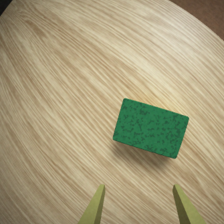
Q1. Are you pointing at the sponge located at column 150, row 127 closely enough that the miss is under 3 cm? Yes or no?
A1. no

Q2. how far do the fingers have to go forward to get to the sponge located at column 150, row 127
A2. 2.8 in

